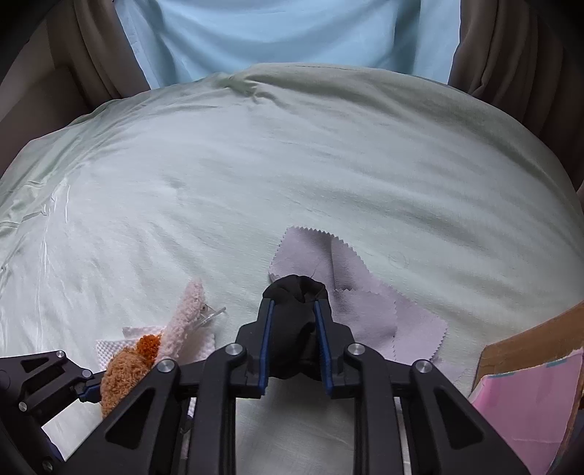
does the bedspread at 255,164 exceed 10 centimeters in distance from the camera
Yes
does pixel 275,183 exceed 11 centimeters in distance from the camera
Yes
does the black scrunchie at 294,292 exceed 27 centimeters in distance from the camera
No
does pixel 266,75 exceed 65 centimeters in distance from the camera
No
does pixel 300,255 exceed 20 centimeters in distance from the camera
No
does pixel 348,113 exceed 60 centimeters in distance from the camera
No
